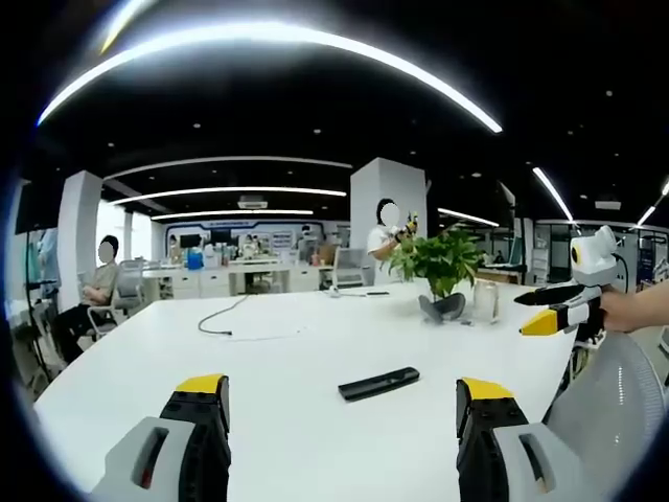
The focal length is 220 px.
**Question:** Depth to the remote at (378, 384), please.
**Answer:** 0.34m

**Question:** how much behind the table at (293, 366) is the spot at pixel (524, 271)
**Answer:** 0.98m

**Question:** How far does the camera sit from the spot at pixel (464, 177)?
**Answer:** 3.54m

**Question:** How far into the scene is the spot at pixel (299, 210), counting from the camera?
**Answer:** 4.84m

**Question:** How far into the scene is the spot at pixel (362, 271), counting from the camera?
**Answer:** 2.90m

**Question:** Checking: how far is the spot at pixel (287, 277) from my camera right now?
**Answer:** 2.76m

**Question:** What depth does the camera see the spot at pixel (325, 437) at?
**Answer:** 0.23m

